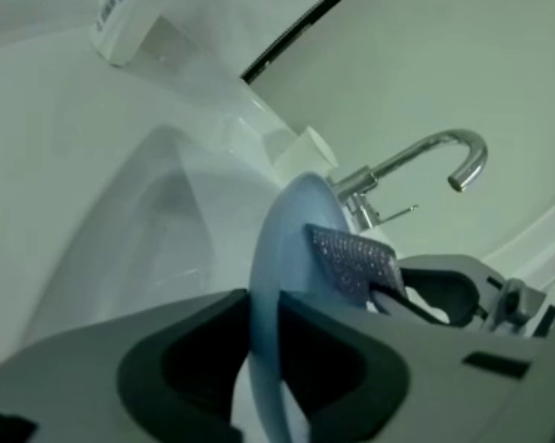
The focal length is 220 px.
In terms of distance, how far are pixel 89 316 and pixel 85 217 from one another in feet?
0.19

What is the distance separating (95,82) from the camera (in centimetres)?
13.8

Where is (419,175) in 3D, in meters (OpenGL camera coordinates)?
(0.437, 0.128, -0.621)

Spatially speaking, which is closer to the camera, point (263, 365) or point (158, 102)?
point (263, 365)

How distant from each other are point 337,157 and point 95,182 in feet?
1.77

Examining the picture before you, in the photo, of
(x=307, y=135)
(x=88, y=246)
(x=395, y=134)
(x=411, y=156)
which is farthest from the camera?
(x=395, y=134)

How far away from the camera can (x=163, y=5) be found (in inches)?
5.46

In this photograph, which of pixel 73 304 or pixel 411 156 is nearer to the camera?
pixel 73 304

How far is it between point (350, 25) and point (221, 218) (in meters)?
0.45

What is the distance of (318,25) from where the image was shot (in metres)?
0.33

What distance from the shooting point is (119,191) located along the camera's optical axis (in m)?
0.14

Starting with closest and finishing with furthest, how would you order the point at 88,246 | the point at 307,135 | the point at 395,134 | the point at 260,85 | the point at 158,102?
the point at 88,246
the point at 158,102
the point at 307,135
the point at 260,85
the point at 395,134

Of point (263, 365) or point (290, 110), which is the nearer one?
point (263, 365)

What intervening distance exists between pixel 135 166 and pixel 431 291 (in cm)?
29.1

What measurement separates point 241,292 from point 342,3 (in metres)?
0.51

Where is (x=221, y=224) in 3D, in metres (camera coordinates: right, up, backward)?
(-0.067, -0.004, -0.265)

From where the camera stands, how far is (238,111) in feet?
0.96

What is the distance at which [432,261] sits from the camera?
0.633ft

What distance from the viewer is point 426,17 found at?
310 mm

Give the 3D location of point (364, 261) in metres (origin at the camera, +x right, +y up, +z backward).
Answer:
(0.075, -0.036, -0.192)

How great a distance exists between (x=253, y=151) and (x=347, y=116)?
0.31 m

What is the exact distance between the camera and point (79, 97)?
121mm

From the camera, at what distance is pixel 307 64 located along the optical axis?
1.275 ft
